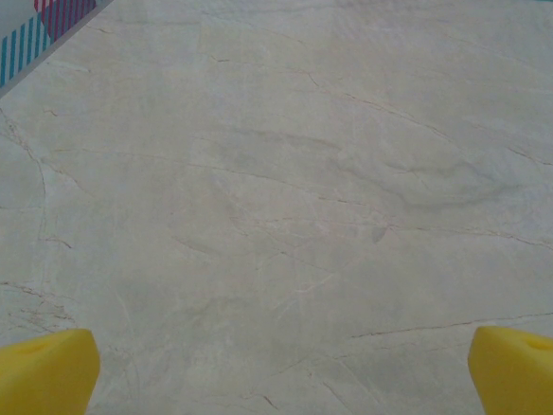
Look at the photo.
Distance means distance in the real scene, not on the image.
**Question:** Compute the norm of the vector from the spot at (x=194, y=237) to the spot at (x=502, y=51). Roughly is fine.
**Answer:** 10 inches.

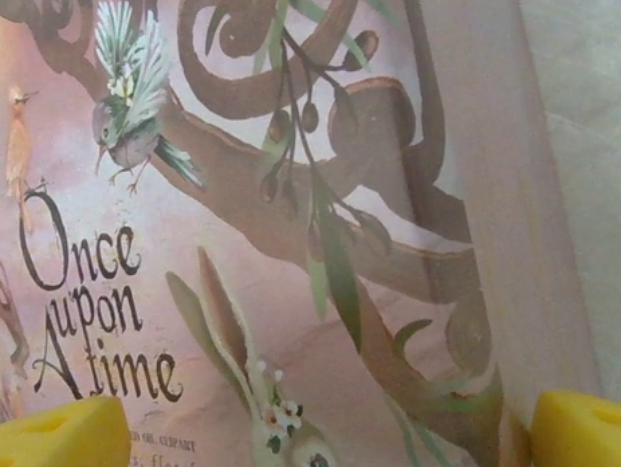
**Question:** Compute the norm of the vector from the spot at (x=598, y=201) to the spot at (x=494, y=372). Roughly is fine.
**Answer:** 3 inches.

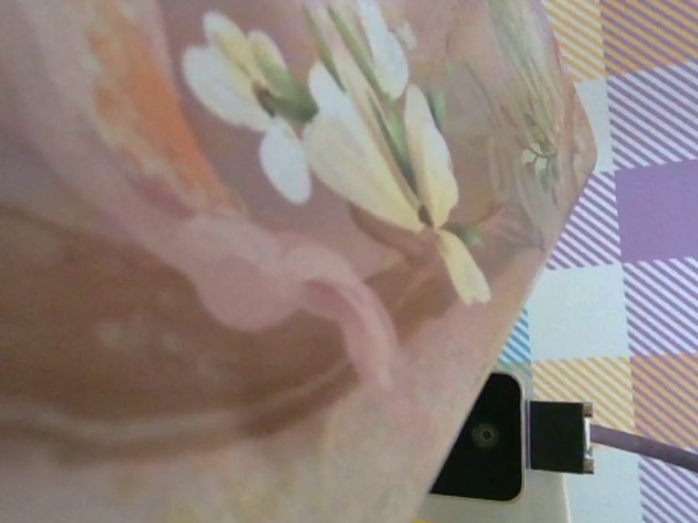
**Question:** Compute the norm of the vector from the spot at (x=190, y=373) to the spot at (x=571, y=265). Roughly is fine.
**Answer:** 24 inches.

